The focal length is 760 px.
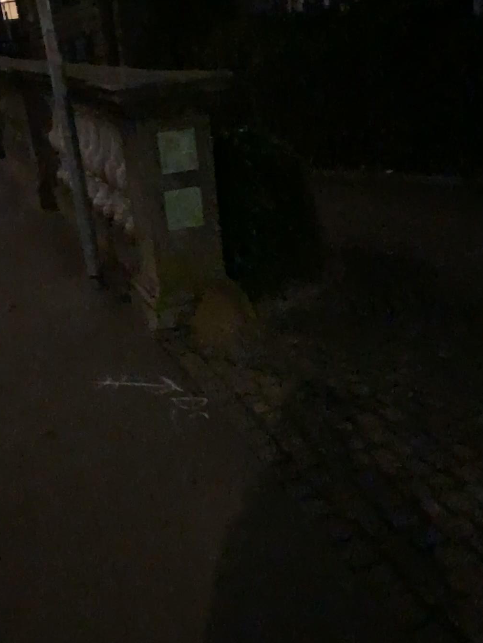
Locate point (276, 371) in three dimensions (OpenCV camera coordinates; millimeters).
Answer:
(141, 202, 3077)

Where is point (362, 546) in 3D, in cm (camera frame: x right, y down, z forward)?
(32, 60, 201)

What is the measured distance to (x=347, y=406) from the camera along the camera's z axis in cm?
278

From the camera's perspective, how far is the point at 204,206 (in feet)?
11.2

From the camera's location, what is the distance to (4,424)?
109 inches

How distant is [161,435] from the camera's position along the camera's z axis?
2612mm

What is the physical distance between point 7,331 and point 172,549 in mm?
1953

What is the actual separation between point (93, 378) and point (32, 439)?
470mm

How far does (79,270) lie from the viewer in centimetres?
439

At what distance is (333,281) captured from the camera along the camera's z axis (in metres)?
4.53

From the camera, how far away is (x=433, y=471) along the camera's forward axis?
7.69 feet

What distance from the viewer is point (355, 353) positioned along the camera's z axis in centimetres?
331

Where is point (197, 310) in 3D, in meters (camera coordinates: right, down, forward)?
(-0.20, -0.05, 3.44)

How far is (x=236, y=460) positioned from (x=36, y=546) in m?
0.68

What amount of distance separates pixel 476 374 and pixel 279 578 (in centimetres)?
155

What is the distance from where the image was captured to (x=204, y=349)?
10.7ft
